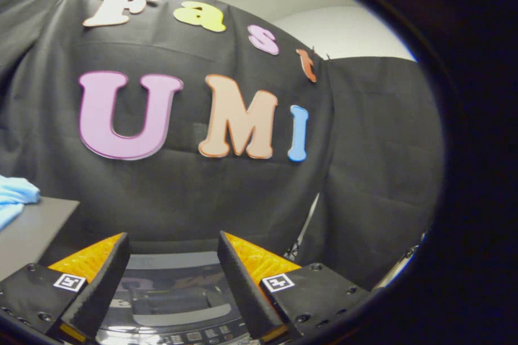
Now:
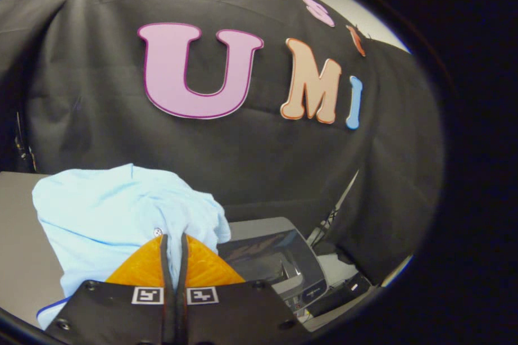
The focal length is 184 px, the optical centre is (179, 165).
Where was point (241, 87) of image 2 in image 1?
[159, 130]
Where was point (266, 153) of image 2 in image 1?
[192, 190]
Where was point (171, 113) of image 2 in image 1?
[100, 154]
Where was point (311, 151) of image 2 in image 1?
[246, 186]
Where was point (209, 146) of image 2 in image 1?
[133, 183]
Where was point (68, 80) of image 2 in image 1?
[25, 118]
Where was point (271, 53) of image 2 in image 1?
[192, 92]
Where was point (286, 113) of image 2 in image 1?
[207, 152]
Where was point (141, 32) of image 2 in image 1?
[81, 80]
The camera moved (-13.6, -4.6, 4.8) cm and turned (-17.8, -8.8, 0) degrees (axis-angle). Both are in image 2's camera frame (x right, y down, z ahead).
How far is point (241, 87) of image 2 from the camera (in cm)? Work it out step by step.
Match in image 1: (159, 130)
Lens distortion: too large to triangulate
Estimated depth ≈ 41.5 cm
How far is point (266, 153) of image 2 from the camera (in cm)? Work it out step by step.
Match in image 1: (192, 190)
Lens distortion: too large to triangulate
Estimated depth ≈ 52.0 cm
